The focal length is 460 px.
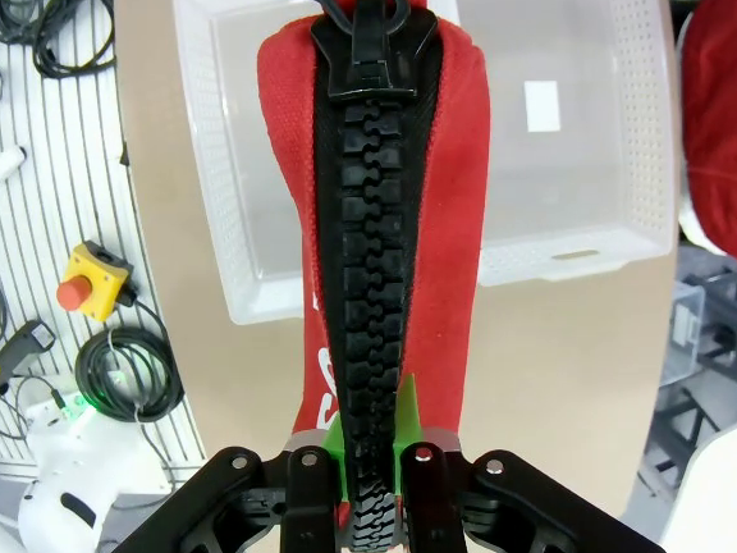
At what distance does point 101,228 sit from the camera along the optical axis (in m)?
0.545

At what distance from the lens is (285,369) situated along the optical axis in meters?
0.481

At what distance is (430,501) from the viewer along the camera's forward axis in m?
0.087

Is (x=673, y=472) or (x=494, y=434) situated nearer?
(x=494, y=434)

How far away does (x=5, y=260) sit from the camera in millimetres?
537

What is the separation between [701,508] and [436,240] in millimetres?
955

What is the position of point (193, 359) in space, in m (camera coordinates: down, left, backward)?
(0.089, 0.187, -0.469)

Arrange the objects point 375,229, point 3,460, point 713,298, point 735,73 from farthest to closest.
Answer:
1. point 713,298
2. point 3,460
3. point 735,73
4. point 375,229

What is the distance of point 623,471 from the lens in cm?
58.3

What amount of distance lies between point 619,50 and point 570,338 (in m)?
0.326

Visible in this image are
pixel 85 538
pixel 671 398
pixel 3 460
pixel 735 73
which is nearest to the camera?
pixel 735 73

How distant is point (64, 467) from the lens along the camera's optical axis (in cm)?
47.5

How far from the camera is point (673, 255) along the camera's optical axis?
0.476 metres

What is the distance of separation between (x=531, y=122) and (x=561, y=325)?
0.746 feet

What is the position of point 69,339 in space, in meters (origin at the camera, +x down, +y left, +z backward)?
(0.094, 0.442, -0.583)

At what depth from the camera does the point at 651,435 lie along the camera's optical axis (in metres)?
1.478

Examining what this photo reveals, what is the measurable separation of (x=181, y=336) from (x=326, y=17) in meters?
0.424

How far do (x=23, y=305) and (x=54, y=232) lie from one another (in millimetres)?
136

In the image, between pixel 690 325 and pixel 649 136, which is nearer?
pixel 649 136

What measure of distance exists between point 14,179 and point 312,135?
2.115 feet

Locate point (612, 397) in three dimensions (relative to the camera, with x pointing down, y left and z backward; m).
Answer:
(0.158, -0.317, -0.533)

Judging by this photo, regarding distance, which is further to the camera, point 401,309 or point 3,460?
point 3,460

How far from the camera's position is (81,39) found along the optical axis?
0.463 m
